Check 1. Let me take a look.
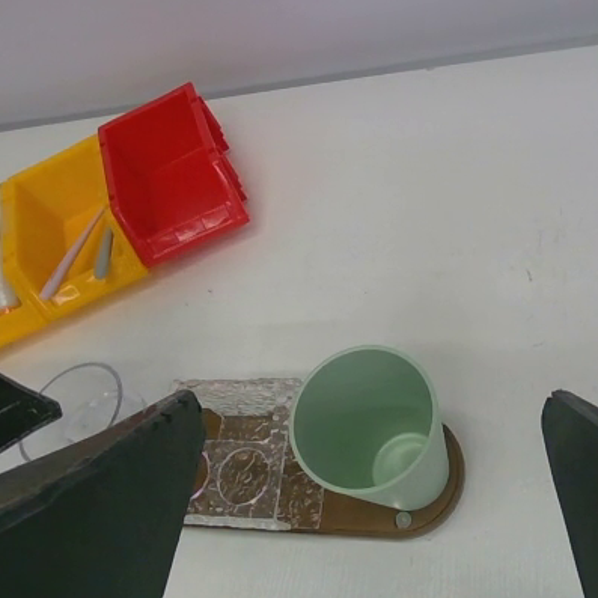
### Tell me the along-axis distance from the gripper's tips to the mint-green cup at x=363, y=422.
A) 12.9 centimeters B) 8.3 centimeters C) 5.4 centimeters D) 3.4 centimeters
A)

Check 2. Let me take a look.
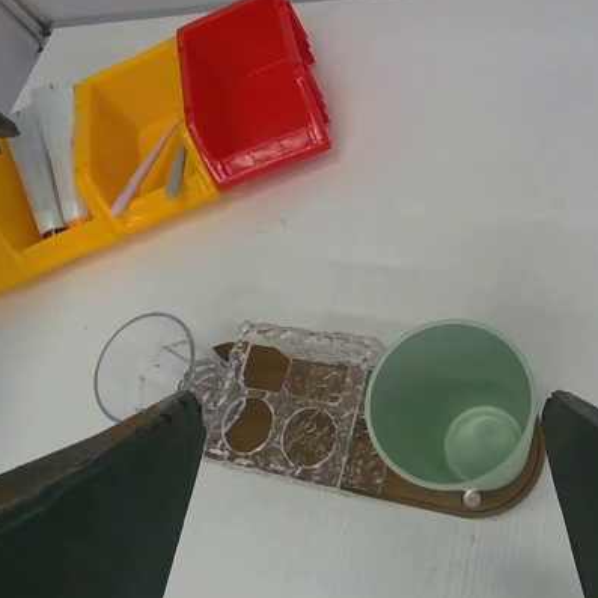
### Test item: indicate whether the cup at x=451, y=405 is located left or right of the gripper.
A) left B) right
B)

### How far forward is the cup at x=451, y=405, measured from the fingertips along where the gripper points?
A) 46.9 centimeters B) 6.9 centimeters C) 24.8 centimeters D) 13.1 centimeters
D)

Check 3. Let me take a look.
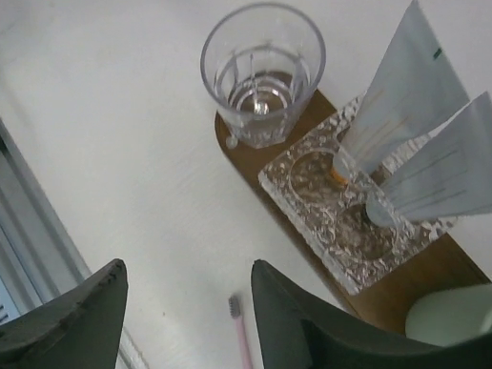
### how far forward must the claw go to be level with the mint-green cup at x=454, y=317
0.7 centimeters

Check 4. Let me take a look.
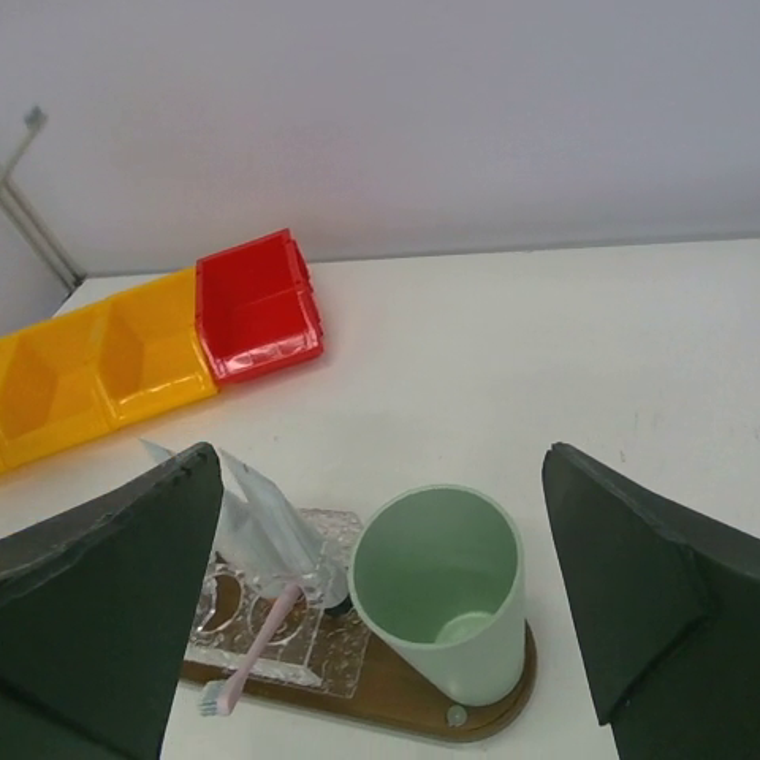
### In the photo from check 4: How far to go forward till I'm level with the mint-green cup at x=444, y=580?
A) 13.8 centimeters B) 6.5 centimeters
B)

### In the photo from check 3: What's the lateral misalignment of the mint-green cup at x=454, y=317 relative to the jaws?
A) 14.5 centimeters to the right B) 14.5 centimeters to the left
A)

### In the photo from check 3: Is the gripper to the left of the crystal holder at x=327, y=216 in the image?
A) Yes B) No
A)

